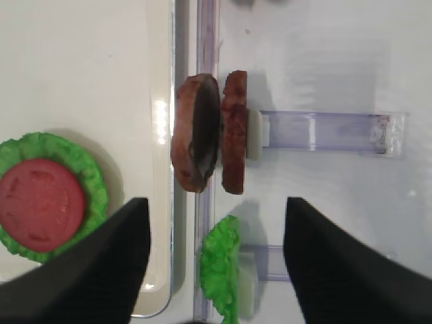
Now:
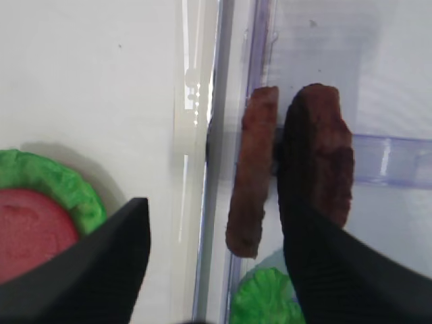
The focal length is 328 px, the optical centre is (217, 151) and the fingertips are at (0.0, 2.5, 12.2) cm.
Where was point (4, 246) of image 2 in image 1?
[30, 201]
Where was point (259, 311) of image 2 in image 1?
[223, 252]
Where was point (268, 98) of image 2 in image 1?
[195, 78]
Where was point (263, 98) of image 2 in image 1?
[192, 79]
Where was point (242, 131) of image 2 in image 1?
[176, 100]
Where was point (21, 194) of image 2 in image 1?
[42, 163]
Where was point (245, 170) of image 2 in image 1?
[177, 122]
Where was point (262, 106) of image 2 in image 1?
[189, 83]
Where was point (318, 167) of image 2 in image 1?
[223, 118]
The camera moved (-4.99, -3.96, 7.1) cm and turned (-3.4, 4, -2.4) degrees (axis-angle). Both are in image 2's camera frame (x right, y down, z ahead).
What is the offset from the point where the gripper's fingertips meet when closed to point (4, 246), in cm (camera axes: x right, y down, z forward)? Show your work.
In image 1: (30, 201)
Lens distortion: small
With the camera's turn undone = (30, 201) rotated by (3.4, -4, 2.4) degrees = (-2, 174)
Parallax in y = 174 - 246 = -72 px
Pixels from centre = 174 - 151 = 23 px
Depth = (focal length × move down - pixels from centre × move ahead) / parallax = (328 × (-3.96) - 23 × 7.1) / (-72) = (-1298.88 - 163.3) / (-72) = -1462.18 / (-72) = 20.3 cm
Right of the camera = (x - centre x) × depth / focal length = (4 - 217) × 20.3 / 328 = -13.2 cm
Down from the camera = (y - centre y) × depth / focal length = (246 - 151) × 20.3 / 328 = 5.9 cm
From the fingertips = (right, down, depth) - fingertips = (-13.2, 5.9, 20.3) - (0.0, 2.5, 12.2) = (-13.2, 3.4, 8.1) cm
Between the fingers? no
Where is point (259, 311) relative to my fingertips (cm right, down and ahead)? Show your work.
In image 1: (223, 252)
Lens distortion: small
With the camera's turn undone = (223, 252) rotated by (3.4, -4, 2.4) degrees = (196, 231)
Parallax in y = 231 - 311 = -80 px
Pixels from centre = 231 - 151 = 80 px
Depth = (focal length × move down - pixels from centre × move ahead) / parallax = (328 × (-3.96) - 80 × 7.1) / (-80) = (-1298.88 - 568) / (-80) = -1866.88 / (-80) = 23.3 cm
Right of the camera = (x - centre x) × depth / focal length = (259 - 217) × 23.3 / 328 = 3.0 cm
Down from the camera = (y - centre y) × depth / focal length = (311 - 151) × 23.3 / 328 = 11.4 cm
From the fingertips = (right, down, depth) - fingertips = (3.0, 11.4, 23.3) - (0.0, 2.5, 12.2) = (3.0, 8.9, 11.1) cm
Between the fingers? no
